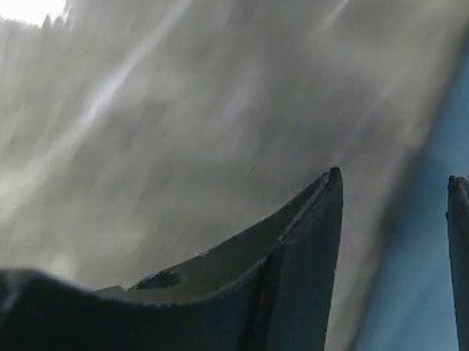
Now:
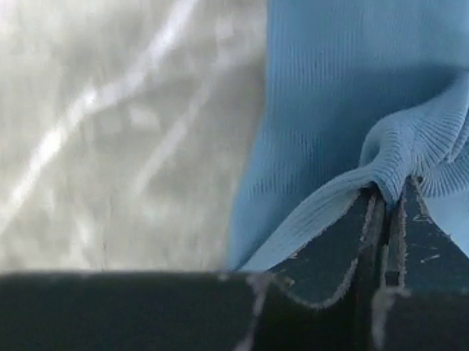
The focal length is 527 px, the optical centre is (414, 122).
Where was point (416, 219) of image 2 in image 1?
on the gripper
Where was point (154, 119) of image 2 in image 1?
out of view
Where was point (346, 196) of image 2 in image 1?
moved
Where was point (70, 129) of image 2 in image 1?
out of view
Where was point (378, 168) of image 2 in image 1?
moved
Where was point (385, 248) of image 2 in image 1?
on the gripper
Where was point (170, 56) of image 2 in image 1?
out of view
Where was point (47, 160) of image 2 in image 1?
out of view
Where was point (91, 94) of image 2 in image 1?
out of view
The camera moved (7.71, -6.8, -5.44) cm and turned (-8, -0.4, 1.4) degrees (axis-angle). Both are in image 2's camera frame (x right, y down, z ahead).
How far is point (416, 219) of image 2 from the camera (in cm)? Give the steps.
In image 1: it moves with the camera, so can't triangulate
Depth ≈ 10.7 cm
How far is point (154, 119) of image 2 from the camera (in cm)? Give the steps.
In image 1: out of view, so can't triangulate
Depth ≈ 17.5 cm
